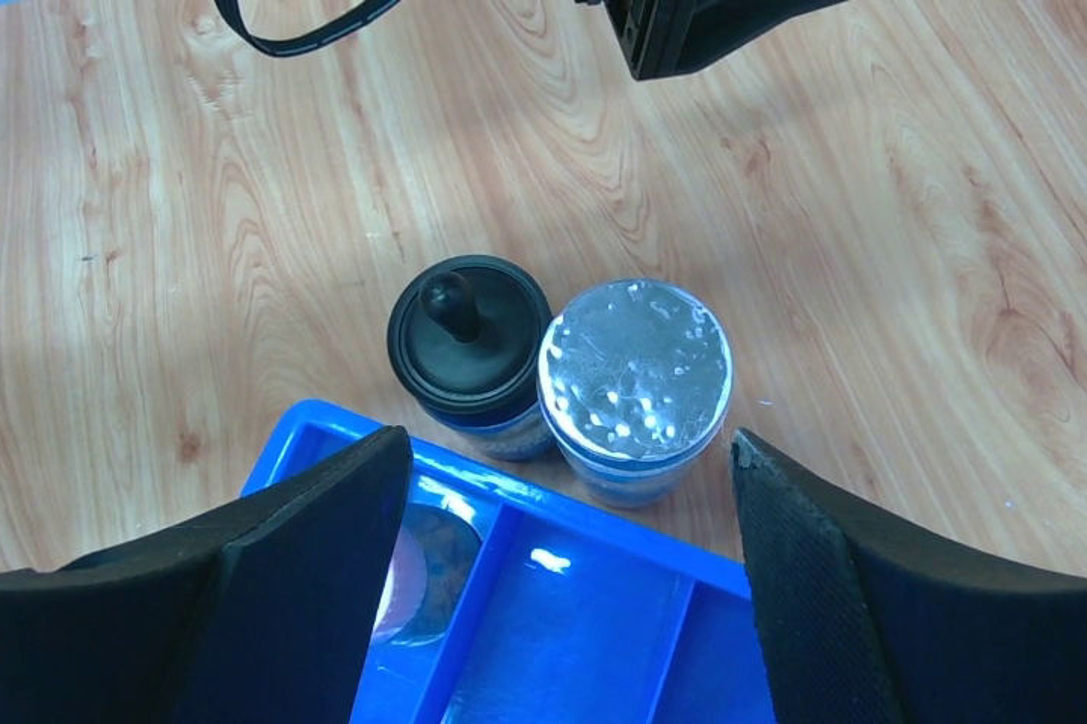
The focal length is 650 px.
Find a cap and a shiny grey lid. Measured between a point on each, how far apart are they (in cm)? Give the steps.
Cap: at (473, 309), depth: about 21.3 cm
Shiny grey lid: at (636, 358), depth: about 18.9 cm
Gap in the image plane: about 5.4 cm
Depth gap = 21.3 - 18.9 = 2.4 cm
Straight-line distance = sqrt(gap in the image plane^2 + depth gap^2) = sqrt(5.4^2 + 2.4^2) = 5.9 cm
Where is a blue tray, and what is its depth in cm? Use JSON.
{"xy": [601, 634], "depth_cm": 30.3}
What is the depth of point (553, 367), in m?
0.190
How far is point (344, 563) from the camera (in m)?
0.113
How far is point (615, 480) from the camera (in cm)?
20.7
